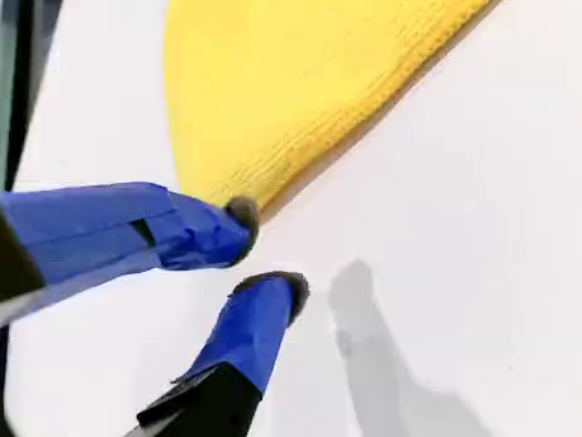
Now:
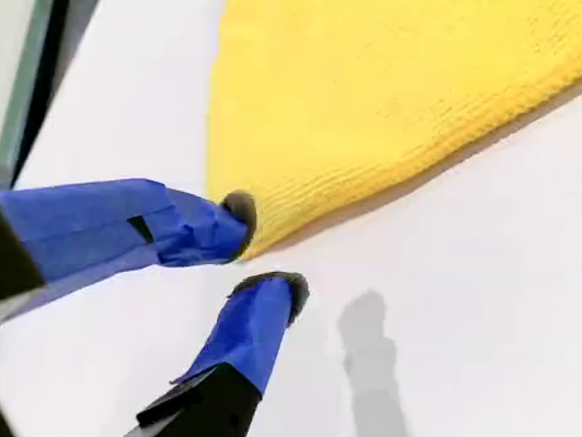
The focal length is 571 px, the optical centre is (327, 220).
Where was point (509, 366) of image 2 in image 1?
[504, 273]
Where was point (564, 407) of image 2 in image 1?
[567, 300]
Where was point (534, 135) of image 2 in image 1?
[492, 32]
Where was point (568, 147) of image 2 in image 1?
[529, 36]
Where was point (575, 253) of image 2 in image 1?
[552, 141]
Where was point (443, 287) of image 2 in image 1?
[426, 211]
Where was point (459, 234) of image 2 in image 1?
[434, 153]
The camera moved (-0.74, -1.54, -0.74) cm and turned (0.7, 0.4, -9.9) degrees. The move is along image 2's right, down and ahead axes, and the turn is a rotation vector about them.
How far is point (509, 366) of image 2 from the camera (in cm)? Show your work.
Same point in image 1: (504, 273)
Lens distortion: small
With the camera's turn undone = (504, 273) rotated by (-0.7, -0.4, 9.9) degrees = (488, 309)
Disparity in y = 309 - 366 = -57 px
Pixels from centre = 309 - 220 = 89 px
Depth = (focal length * move down - pixels from centre * move ahead) / disparity = (571 * (-1.54) - 89 * (-0.74)) / (-57) = (-879.34 - (-65.86)) / (-57) = -813.48 / (-57) = 14.3 cm
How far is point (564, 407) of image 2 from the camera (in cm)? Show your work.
Same point in image 1: (567, 300)
Lens distortion: small
With the camera's turn undone = (567, 300) rotated by (-0.7, -0.4, 9.9) degrees = (545, 347)
Disparity in y = 347 - 407 = -60 px
Pixels from centre = 347 - 220 = 127 px
Depth = (focal length * move down - pixels from centre * move ahead) / disparity = (571 * (-1.54) - 127 * (-0.74)) / (-60) = (-879.34 - (-93.98)) / (-60) = -785.36 / (-60) = 13.1 cm
